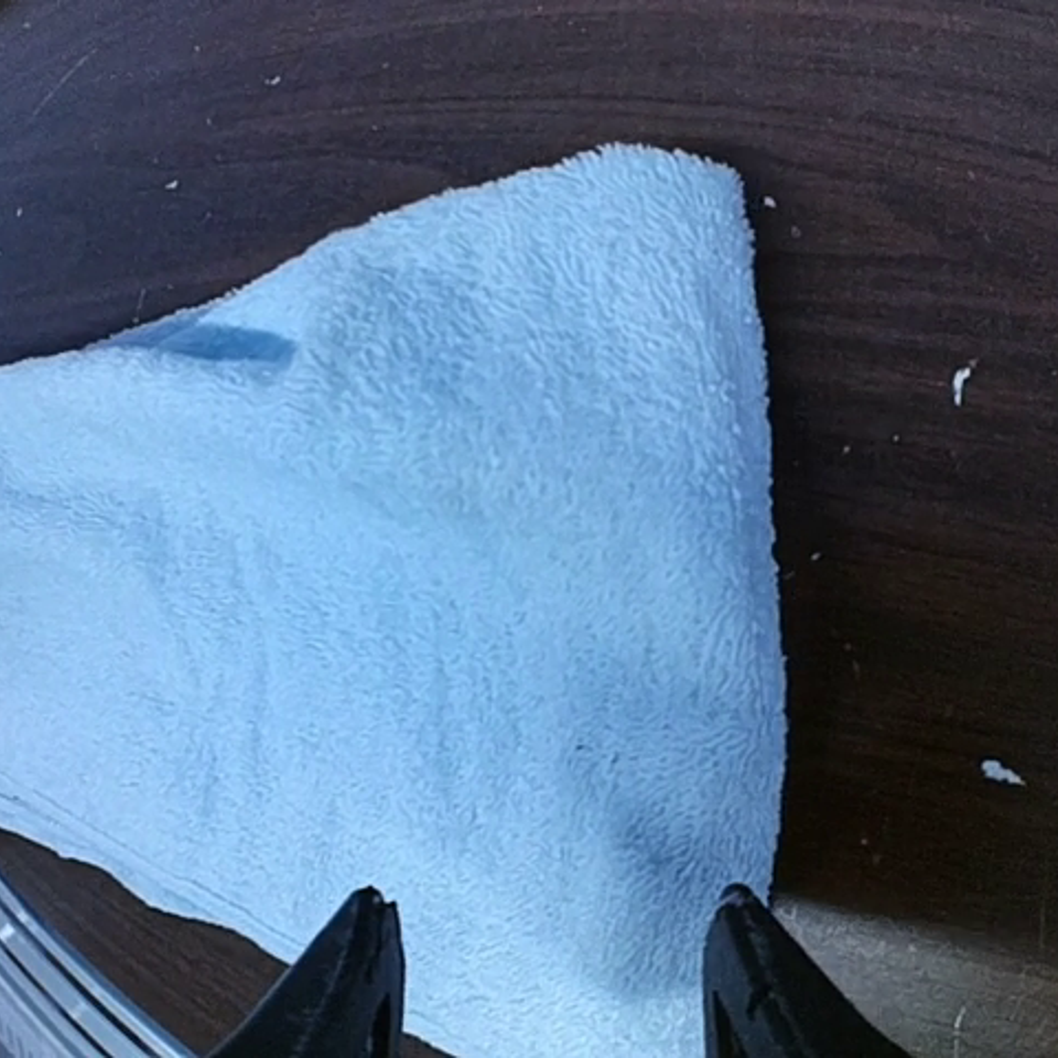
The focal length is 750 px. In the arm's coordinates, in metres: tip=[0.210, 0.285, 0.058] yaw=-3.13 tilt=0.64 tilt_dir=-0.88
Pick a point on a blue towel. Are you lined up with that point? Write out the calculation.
Blue towel: pixel (333, 583)
Going straight down, the gripper lands at: (621, 856)
Error right in the picture ≈ -0.062 m
Error up in the picture ≈ 0.048 m
Picture right, in the arm's axes = (cos(yaw), sin(yaw)) = (cos(-3.13), sin(-3.13)) = (-1.000, -0.012)
Picture up, in the arm's axes = (-sin(yaw), cos(yaw)) = (0.012, -1.000)
Move = error right · picture right + error up · picture up = -0.062 · (-1.000, -0.012) + 0.048 · (0.012, -1.000) = (0.063, -0.047) m
Target = tip + move = (0.210, 0.285) + (0.063, -0.047) = (0.273, 0.238) m
Distance to move = √(0.063² + (-0.047)²) = 0.079 m
Lined up (within 0.02 m)? 0.079 ≥ 0.02, so no
